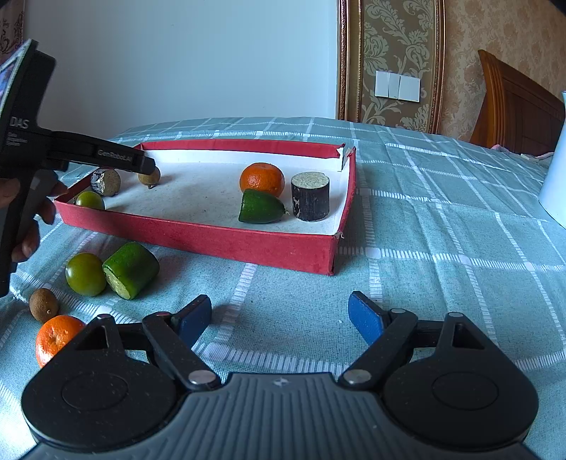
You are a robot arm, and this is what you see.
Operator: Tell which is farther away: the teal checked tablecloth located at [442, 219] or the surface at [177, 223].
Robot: the teal checked tablecloth located at [442, 219]
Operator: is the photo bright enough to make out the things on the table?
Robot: yes, it's well lit and the things on the table are easy to see.
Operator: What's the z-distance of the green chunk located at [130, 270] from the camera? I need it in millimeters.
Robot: ~157 millimeters
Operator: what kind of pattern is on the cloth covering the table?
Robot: pale checked lines
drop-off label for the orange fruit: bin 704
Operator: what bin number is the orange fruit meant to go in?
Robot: it's meant to go in bin 704.
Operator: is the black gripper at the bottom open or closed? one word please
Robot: open
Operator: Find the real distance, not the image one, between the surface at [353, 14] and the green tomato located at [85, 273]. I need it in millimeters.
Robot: ~892 millimeters
